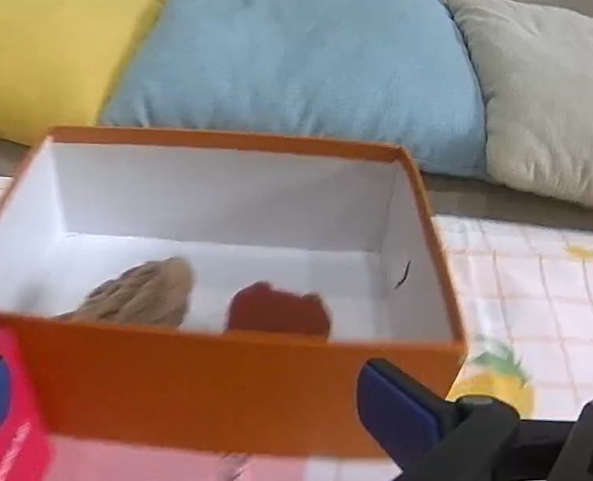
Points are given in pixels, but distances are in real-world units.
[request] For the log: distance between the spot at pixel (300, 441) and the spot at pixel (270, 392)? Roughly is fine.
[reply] Roughly 54 millimeters
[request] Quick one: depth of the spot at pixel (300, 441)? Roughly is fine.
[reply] Roughly 349 millimeters
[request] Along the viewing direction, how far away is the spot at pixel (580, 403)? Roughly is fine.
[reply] Roughly 412 millimeters
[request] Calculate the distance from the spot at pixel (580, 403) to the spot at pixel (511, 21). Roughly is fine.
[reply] Roughly 516 millimeters
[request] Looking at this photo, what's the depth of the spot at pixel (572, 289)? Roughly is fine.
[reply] Roughly 511 millimeters
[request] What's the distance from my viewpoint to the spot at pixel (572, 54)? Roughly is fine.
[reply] Roughly 665 millimeters
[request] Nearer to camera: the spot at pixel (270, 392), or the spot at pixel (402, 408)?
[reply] The spot at pixel (402, 408)
